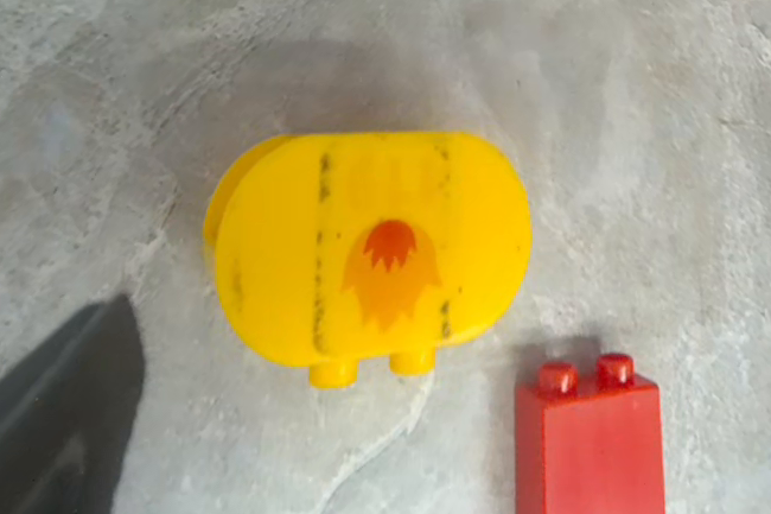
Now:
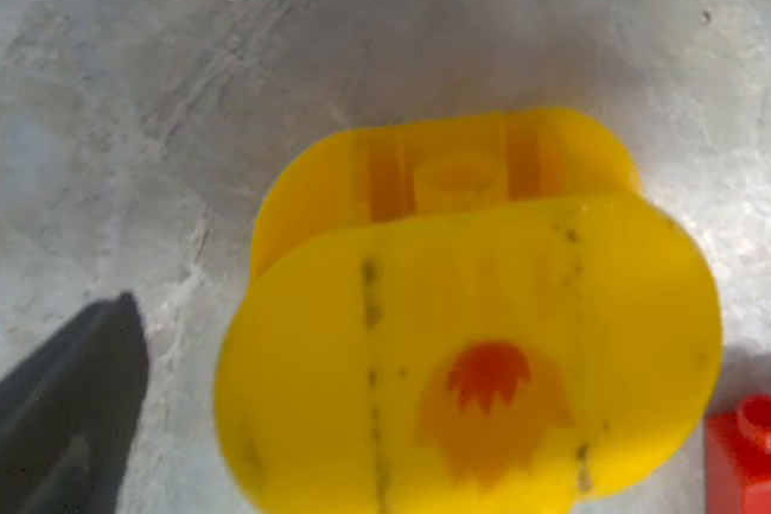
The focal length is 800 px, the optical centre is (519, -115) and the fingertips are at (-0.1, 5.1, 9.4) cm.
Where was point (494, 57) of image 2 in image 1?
[384, 94]
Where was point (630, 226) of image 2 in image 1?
[479, 153]
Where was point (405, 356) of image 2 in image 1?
[341, 224]
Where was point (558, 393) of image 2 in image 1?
[432, 261]
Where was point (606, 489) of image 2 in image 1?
[457, 340]
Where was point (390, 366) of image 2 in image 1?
[332, 229]
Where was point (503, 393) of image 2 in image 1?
[399, 258]
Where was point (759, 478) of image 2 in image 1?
[554, 404]
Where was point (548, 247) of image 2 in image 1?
[431, 160]
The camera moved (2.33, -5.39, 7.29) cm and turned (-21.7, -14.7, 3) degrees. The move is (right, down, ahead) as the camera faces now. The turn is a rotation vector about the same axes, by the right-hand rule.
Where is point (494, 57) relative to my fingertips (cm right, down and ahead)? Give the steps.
Same point in image 1: (384, 94)
Lens distortion: small
Without the rotation = (384, 94) rotated by (21.7, 14.7, -3) degrees = (597, -215)
Disparity in y = -215 - 57 = -272 px
Pixels from centre = -215 - (-115) = -100 px
Depth = (focal length * move down - pixels from centre * move ahead) / disparity = (800 * (-5.39) - (-100) * 7.29) / (-272) = (-4312 - (-729)) / (-272) = -3583 / (-272) = 13.2 cm
Right of the camera = (x - centre x) * depth / focal length = (494 - 519) * 13.2 / 800 = -0.4 cm
Down from the camera = (y - centre y) * depth / focal length = (57 - (-115)) * 13.2 / 800 = 2.8 cm
From the fingertips = (right, down, depth) - fingertips = (-0.4, 2.8, 13.2) - (-0.1, 5.1, 9.4) = (-0.3, -2.3, 3.8) cm
Between the fingers? no
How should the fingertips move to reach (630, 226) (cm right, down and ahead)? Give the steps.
Same point in image 1: (479, 153)
Lens distortion: small
Without the rotation = (479, 153) rotated by (21.7, 14.7, -3) degrees = (692, -162)
Disparity in y = -162 - 226 = -388 px
Pixels from centre = -162 - (-115) = -47 px
Depth = (focal length * move down - pixels from centre * move ahead) / disparity = (800 * (-5.39) - (-47) * 7.29) / (-388) = (-4312 - (-342.63)) / (-388) = -3969.37 / (-388) = 10.2 cm
Right of the camera ≈ 1.4 cm
Down from the camera ≈ 4.1 cm
From the fingertips = (right, down, depth) - fingertips = (1.4, 4.1, 10.2) - (-0.1, 5.1, 9.4) = (1.5, -1.0, 0.8) cm
Between the fingers? maybe
